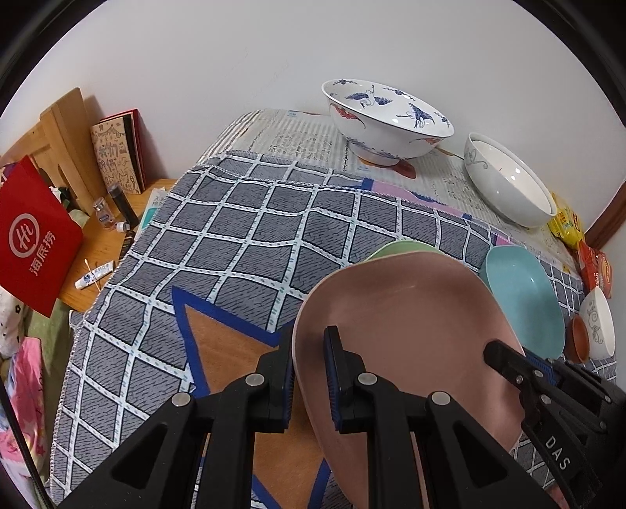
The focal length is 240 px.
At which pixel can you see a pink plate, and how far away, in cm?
(407, 337), 13.9 cm

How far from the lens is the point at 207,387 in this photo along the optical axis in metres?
0.127

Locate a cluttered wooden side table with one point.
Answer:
(90,251)

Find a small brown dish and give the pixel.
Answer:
(577,339)

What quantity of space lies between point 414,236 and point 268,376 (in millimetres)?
184

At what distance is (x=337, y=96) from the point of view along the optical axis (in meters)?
0.274

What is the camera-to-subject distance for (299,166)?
0.847ft

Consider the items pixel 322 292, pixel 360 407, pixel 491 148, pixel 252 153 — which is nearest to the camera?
pixel 360 407

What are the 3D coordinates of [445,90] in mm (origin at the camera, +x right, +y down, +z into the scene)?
(229, -307, 270)

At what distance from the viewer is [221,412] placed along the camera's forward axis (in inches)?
2.37

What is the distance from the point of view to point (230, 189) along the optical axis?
22.8cm

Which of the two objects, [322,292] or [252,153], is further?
[252,153]

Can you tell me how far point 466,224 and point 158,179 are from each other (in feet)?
2.154

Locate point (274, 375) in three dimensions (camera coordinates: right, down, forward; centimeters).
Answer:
(-1.3, 3.8, 8.4)

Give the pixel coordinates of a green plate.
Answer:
(403, 248)

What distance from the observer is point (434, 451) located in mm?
50

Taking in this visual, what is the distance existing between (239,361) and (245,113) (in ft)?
1.296

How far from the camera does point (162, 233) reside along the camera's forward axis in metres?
0.191

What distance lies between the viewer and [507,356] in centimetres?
10.7

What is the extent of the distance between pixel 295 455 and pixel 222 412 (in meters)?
0.097

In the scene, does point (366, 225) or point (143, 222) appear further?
point (143, 222)

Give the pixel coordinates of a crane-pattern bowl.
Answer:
(387,118)

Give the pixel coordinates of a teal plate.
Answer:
(524, 298)
